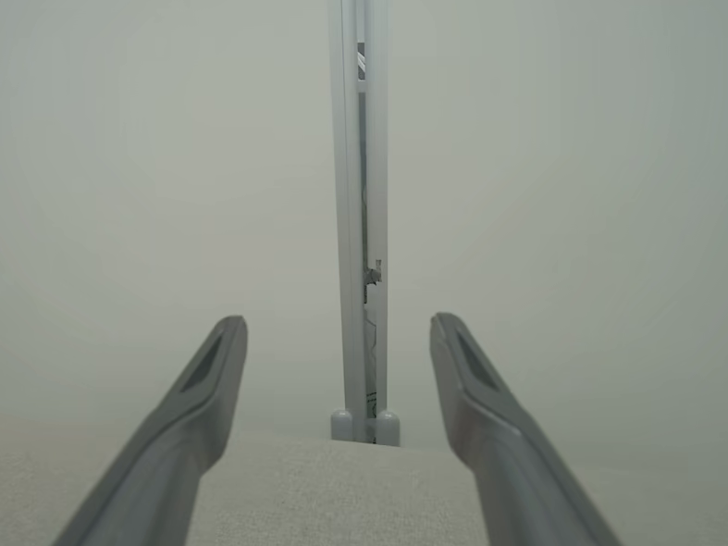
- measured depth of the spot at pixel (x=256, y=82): 24.7 inches
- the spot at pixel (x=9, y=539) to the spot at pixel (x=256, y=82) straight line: 22.8 inches
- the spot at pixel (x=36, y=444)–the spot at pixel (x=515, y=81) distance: 27.9 inches
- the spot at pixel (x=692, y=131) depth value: 21.3 inches
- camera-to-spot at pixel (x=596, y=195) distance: 23.0 inches
